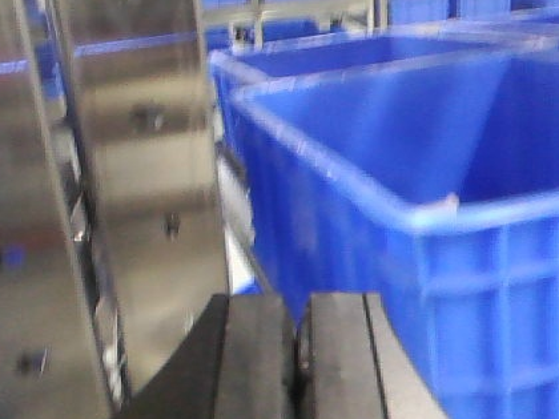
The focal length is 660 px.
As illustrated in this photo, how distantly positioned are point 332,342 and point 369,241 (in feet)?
0.823

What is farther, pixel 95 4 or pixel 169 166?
pixel 169 166

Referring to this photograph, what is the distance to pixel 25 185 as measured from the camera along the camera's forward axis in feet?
0.810

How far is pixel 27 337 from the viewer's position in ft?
0.895

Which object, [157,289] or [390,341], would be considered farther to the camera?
[157,289]

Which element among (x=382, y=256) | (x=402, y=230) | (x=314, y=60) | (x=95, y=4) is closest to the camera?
(x=95, y=4)

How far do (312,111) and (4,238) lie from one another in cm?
44.2

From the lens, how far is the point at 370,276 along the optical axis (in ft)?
1.168

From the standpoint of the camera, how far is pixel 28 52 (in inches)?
8.98

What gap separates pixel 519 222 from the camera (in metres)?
0.283

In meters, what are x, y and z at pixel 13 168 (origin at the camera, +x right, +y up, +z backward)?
(-0.098, 0.015, -0.243)

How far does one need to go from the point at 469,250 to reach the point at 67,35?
18.7cm

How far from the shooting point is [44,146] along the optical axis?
0.243m

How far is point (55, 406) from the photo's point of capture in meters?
0.292

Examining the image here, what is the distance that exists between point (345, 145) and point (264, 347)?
60.1 cm

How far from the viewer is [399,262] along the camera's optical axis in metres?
0.311

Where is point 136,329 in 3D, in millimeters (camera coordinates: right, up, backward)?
(-62, -51, -290)

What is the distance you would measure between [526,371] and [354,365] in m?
0.247

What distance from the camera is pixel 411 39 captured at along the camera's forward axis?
36.73 inches

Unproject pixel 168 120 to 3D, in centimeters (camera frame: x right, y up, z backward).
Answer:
(-4.4, 3.5, -25.7)

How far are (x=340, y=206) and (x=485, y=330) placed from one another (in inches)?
4.52

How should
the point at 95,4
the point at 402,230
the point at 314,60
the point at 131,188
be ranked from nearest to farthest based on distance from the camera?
the point at 95,4
the point at 131,188
the point at 402,230
the point at 314,60

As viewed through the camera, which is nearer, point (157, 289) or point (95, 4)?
point (95, 4)
